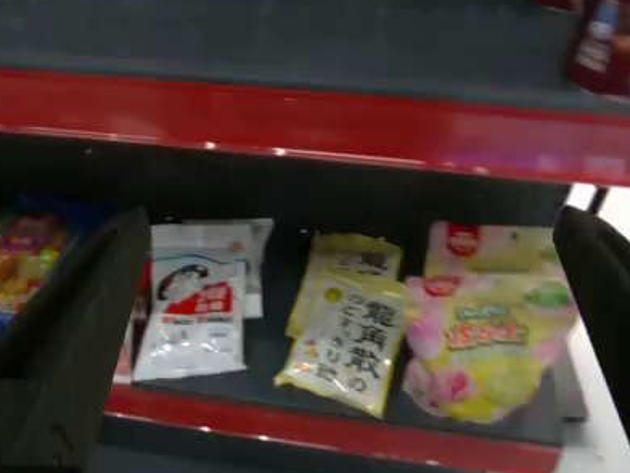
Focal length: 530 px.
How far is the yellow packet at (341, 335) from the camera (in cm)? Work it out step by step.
Actual size: about 12.3 cm
Edges: (304, 323), (398, 353)
Size in pixels = sqrt((398 - 304)^2 + (353 - 323)^2) = 99 px
Distance from the camera = focal length * actual size / size in pixels = 530 * 12.3 / 99 = 65.8 cm
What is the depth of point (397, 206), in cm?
77.7
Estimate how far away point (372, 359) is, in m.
0.647
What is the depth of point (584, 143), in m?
0.298
